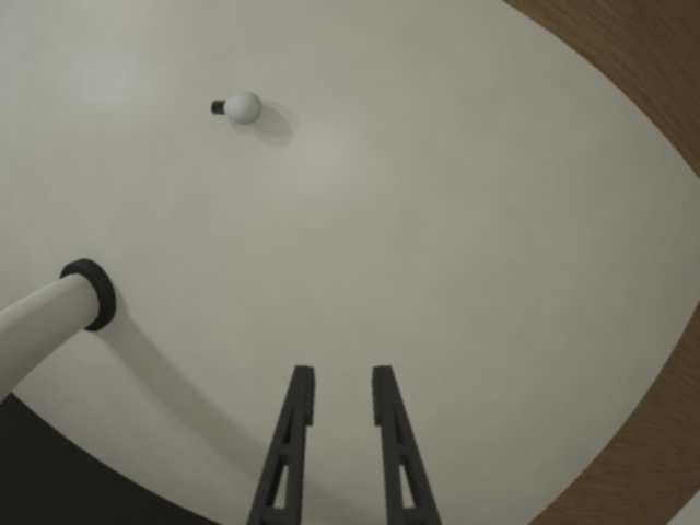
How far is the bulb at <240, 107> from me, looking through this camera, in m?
0.266 metres, roughly.

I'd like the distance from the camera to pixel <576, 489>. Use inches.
Looks like 56.4 inches.

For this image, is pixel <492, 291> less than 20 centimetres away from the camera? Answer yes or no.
No.

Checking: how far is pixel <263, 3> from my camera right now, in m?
The depth is 0.266 metres.

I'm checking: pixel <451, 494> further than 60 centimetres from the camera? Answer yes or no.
No.

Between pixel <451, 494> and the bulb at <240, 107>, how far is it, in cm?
~55.4 centimetres

